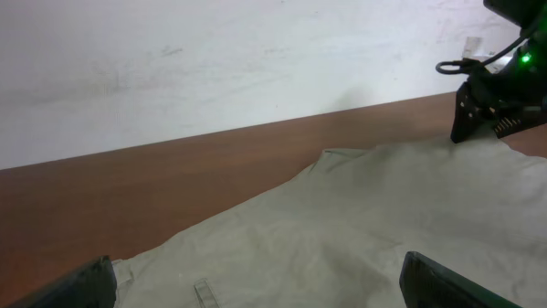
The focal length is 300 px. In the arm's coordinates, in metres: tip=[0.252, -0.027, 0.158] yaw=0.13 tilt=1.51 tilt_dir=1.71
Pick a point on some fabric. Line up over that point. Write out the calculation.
Fabric: at (290, 260)
Spot straight below the gripper: below the image
Gap right in the image ~ 0.013 m
Gap up in the image ~ 0.156 m
Image right, in the arm's axes = (cos(yaw), sin(yaw)) = (cos(0.13), sin(0.13)) = (0.992, 0.130)
Image up, in the arm's axes = (-sin(yaw), cos(yaw)) = (-0.130, 0.992)
Move = gap right * image right + gap up * image up = 0.013 * (0.992, 0.130) + 0.156 * (-0.130, 0.992) = (-0.007, 0.156) m
New position = tip + move = (0.252, -0.027) + (-0.007, 0.156) = (0.245, 0.129) m
Distance to move = sqrt((-0.007)**2 + 0.156**2) = 0.156 m
Lined up already (within 0.02 m)? 0.156 >= 0.02, so no
